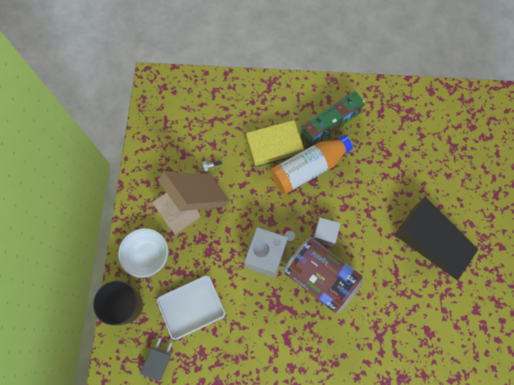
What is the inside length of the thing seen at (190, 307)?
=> 3.6 in.
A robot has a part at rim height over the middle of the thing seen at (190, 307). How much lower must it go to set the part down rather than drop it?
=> 0.4 in.
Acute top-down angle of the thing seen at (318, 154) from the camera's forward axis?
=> 61 degrees.
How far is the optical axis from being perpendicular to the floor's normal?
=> 73 degrees.
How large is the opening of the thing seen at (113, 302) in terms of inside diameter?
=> 2.5 in.
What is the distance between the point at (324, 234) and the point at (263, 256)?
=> 4.3 in.
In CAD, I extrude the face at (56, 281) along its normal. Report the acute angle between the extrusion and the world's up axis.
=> 90 degrees.
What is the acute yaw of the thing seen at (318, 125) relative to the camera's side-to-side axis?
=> 35 degrees.
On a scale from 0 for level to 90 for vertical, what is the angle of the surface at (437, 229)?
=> 23 degrees.
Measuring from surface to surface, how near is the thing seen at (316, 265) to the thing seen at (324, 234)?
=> 0.2 in.
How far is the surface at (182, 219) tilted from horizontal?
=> 89 degrees.
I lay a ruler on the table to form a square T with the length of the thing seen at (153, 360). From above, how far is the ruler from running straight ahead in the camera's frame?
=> 69 degrees.
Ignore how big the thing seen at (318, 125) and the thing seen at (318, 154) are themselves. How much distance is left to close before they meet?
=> 0.4 in.
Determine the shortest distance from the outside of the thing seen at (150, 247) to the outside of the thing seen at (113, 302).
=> 0.7 in.
